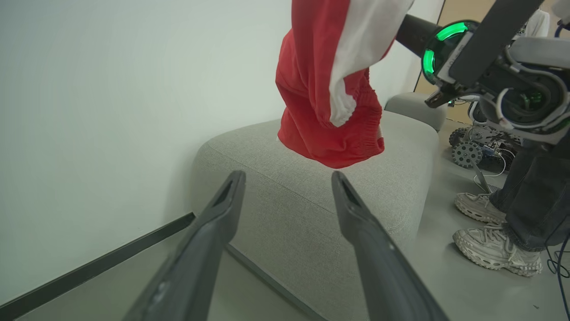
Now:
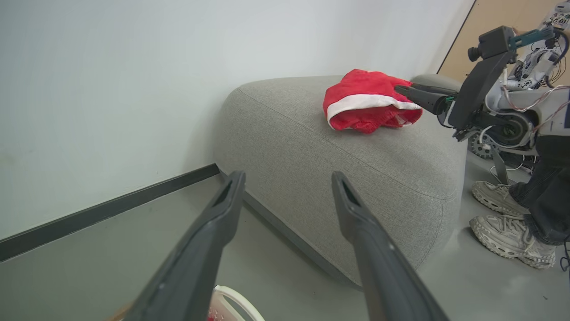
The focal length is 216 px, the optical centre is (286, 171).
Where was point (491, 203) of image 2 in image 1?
[475, 214]
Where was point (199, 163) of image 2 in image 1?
[178, 213]
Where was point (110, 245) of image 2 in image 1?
[95, 304]
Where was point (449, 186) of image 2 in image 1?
[397, 216]
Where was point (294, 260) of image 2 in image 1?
[276, 299]
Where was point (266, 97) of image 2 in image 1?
[229, 150]
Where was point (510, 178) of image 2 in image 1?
[494, 184]
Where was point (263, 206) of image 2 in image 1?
[239, 250]
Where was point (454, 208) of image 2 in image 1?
[404, 238]
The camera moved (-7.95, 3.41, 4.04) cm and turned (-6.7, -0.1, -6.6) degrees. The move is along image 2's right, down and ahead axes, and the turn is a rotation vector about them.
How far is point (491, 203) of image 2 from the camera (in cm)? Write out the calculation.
In image 1: (475, 214)
Lens distortion: too large to triangulate
Depth ≈ 90.4 cm
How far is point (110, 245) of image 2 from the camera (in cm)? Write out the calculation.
In image 1: (95, 304)
Lens distortion: too large to triangulate
Depth ≈ 43.8 cm
